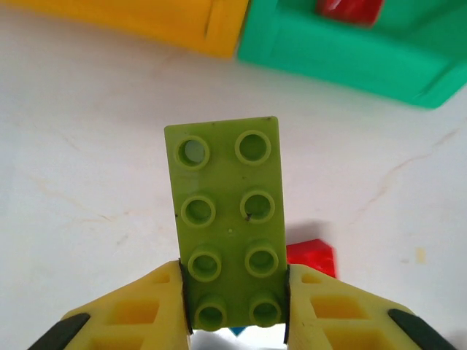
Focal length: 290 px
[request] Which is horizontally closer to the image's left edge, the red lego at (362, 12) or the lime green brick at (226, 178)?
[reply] the lime green brick
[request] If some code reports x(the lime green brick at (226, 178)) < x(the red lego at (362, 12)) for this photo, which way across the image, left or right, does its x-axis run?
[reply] right
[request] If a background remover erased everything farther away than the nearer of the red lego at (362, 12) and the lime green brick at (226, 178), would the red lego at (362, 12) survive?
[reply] no
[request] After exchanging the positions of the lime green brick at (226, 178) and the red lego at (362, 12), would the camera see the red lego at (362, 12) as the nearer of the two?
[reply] yes
